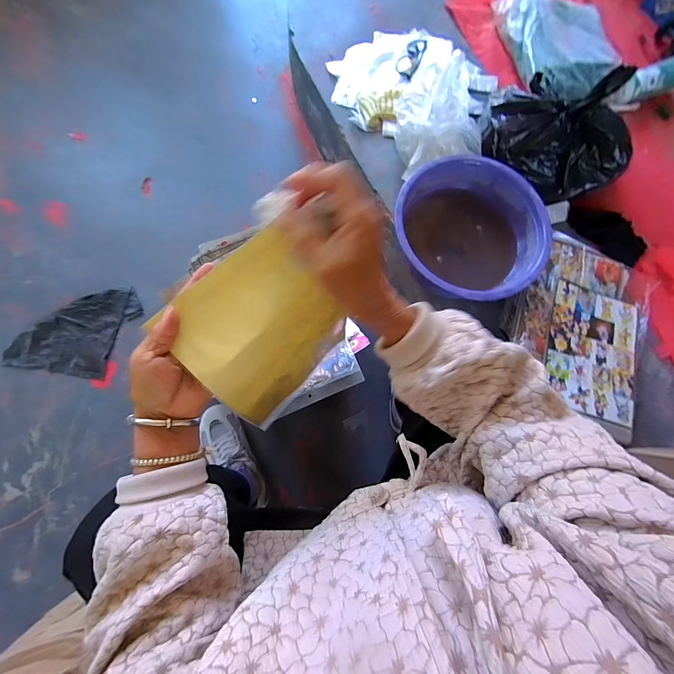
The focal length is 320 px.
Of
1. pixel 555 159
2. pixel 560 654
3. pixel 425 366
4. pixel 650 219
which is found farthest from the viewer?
pixel 650 219

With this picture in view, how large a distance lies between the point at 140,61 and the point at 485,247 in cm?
118.4

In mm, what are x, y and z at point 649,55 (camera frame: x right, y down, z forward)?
(815, -734, 848)

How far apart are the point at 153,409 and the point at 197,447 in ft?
0.20

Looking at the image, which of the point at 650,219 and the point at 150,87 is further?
the point at 150,87

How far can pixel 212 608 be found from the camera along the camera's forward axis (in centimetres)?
26.3

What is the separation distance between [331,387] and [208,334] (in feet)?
0.92

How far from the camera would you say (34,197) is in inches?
34.62

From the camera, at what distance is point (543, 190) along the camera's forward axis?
0.70m

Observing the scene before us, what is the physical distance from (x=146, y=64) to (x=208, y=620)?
139.1 centimetres

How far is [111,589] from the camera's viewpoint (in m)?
0.25

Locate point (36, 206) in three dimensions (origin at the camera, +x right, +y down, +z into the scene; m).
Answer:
(-0.809, -0.352, 0.875)

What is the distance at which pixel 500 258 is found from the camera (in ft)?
2.18

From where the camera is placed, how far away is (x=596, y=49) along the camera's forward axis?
0.77 m

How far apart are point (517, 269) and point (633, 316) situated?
0.28 meters

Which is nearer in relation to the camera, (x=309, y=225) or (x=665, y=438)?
(x=309, y=225)

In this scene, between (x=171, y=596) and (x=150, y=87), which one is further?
(x=150, y=87)

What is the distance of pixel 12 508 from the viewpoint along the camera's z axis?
2.223 ft

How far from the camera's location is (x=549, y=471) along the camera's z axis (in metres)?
0.23

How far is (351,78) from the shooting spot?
77.4 centimetres

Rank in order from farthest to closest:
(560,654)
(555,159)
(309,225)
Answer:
(555,159) > (309,225) > (560,654)

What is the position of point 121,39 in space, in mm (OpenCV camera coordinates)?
(-682, -941, 1029)

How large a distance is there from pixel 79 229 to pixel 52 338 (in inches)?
12.08
